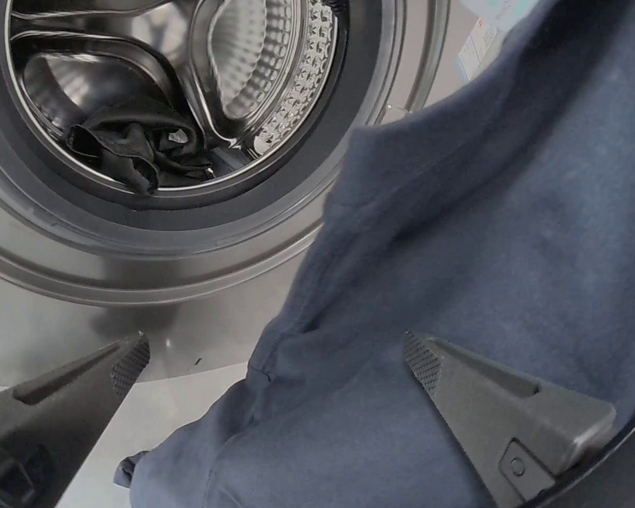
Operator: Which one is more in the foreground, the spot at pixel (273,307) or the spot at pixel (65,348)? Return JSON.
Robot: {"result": "spot at pixel (65,348)"}
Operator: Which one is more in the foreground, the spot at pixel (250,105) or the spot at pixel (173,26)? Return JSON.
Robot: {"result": "spot at pixel (173,26)"}
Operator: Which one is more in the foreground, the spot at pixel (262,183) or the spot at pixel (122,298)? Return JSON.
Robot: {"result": "spot at pixel (122,298)"}
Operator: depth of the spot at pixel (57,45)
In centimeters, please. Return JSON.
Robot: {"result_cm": 19.4}
